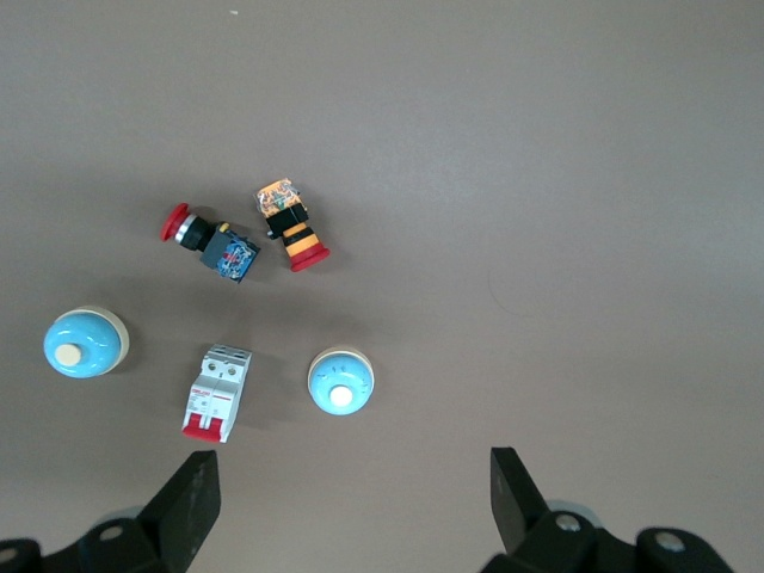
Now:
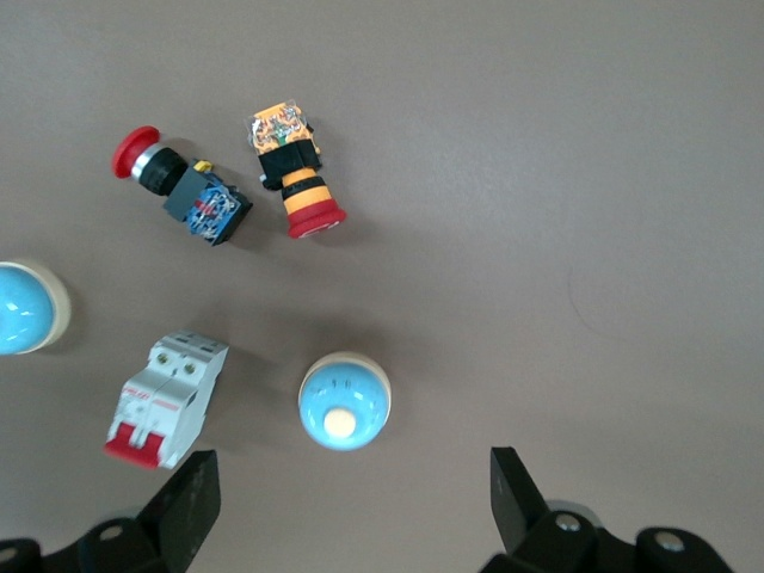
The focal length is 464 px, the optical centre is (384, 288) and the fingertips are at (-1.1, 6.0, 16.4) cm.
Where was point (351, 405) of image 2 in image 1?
[347, 383]
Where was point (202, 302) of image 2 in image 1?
[230, 323]
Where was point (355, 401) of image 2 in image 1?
[349, 380]
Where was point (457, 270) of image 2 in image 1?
[410, 280]
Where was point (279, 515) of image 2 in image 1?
[301, 469]
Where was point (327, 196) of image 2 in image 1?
[316, 240]
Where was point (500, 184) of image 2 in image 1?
[434, 218]
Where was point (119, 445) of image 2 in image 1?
[193, 429]
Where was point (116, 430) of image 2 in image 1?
[188, 419]
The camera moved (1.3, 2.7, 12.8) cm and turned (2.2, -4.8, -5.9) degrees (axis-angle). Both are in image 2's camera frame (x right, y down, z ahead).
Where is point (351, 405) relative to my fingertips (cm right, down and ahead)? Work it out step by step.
In image 1: (347, 383)
Lens distortion: small
Without the rotation = (347, 383) rotated by (-2.2, 4.8, 5.9) degrees = (375, 399)
Parallax in x = 375 - 351 = 24 px
Pixels from centre = 375 - 384 = -9 px
Depth = (focal length × move right - pixels from centre × move ahead) / parallax = (464 × 1.3 - (-9) × 12.8) / 24 = (603.2 - (-115.2)) / 24 = 718.4 / 24 = 29.9 cm
Right of the camera = (x - centre x) × depth / focal length = (351 - 384) × 29.9 / 464 = -2.1 cm
Down from the camera = (y - centre y) × depth / focal length = (405 - 288) × 29.9 / 464 = 7.5 cm
Offset = (right, down, depth) - fingertips = (-2.1, 7.5, 29.9) - (-1.1, 6.0, 16.4) = (-1.0, 1.5, 13.5) cm
Between the fingers? no
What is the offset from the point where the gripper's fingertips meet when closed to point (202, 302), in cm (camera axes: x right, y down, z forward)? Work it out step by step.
In image 1: (230, 323)
Lens distortion: small
Without the rotation = (230, 323) rotated by (-2.2, 4.8, 5.9) degrees = (268, 326)
Parallax in x = 268 - 202 = 66 px
Pixels from centre = 268 - 384 = -116 px
Depth = (focal length × move right - pixels from centre × move ahead) / parallax = (464 × 1.3 - (-116) × 12.8) / 66 = (603.2 - (-1484.8)) / 66 = 2088 / 66 = 31.6 cm
Right of the camera ≈ -12.5 cm
Down from the camera ≈ 1.0 cm
Offset = (right, down, depth) - fingertips = (-12.5, 1.0, 31.6) - (-1.1, 6.0, 16.4) = (-11.4, -5.0, 15.2) cm
Between the fingers? no
